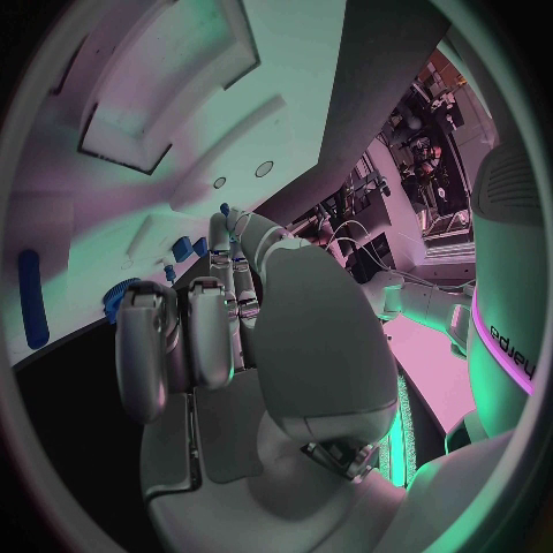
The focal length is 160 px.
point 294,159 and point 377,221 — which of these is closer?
point 294,159

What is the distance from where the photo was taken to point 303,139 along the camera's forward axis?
0.145 metres

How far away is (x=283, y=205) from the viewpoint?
0.350 meters

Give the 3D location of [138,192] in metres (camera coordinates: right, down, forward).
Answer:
(-0.091, -0.045, 0.076)

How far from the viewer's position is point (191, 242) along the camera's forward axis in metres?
0.188

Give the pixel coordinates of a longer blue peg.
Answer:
(33,301)

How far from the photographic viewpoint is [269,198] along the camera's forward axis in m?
0.255

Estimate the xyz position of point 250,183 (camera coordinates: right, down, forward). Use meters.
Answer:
(-0.024, -0.082, 0.160)

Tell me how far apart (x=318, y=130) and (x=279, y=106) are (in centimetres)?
7.8

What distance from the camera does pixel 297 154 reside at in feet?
0.555

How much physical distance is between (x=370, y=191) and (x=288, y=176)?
4.838ft

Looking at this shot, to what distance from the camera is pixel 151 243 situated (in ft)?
0.413

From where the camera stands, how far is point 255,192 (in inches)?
7.47

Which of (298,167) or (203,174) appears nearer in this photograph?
(203,174)

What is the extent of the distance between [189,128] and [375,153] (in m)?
3.209

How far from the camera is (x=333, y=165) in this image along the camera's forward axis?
0.284 metres

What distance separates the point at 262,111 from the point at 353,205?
1.510m

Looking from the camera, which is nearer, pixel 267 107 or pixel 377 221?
pixel 267 107
